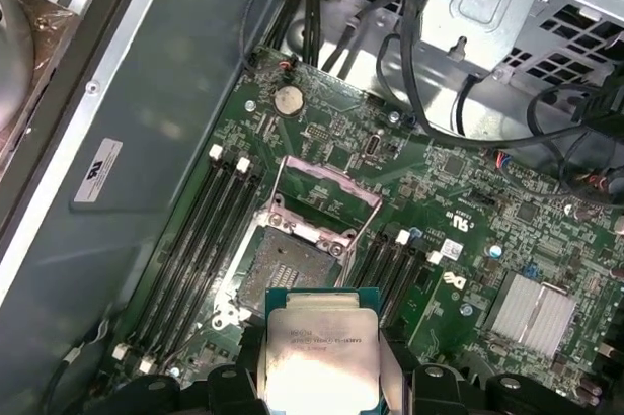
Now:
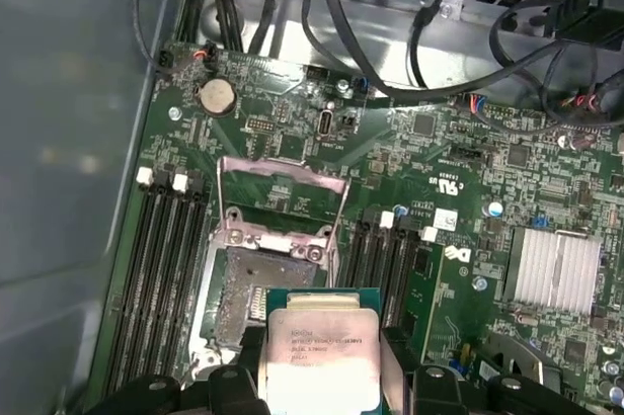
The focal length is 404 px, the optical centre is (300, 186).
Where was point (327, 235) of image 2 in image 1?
[350, 237]
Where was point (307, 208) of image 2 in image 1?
[339, 210]
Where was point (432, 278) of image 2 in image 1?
[427, 294]
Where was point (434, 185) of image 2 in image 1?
[449, 218]
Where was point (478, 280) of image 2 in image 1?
[465, 307]
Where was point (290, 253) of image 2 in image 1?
[316, 244]
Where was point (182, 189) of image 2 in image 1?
[243, 170]
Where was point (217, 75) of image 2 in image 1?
[292, 82]
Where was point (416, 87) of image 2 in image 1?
[456, 133]
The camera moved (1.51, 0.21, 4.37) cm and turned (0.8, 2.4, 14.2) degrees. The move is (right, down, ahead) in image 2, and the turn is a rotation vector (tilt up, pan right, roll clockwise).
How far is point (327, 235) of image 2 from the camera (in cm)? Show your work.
Same point in image 1: (350, 237)
Lens distortion: small
With the camera's turn undone = (350, 237) rotated by (-0.8, -2.4, -14.2) degrees = (345, 231)
Shift in x = 345 - 327 = 18 px
Pixels from centre = 345 - 300 = 45 px
Depth = (focal length × move right - pixels from centre × move ahead) / shift = (404 × 1.51 - 45 × 4.37) / 18 = (610.04 - 196.65) / 18 = 413.39 / 18 = 23.0 cm
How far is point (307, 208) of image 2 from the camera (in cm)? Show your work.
Same point in image 1: (339, 210)
Lens distortion: small
With the camera's turn undone = (339, 210) rotated by (-0.8, -2.4, -14.2) degrees = (328, 207)
Shift in x = 328 - 307 = 21 px
Pixels from centre = 328 - 300 = 28 px
Depth = (focal length × move right - pixels from centre × move ahead) / shift = (404 × 1.51 - 28 × 4.37) / 21 = (610.04 - 122.36) / 21 = 487.68 / 21 = 23.2 cm
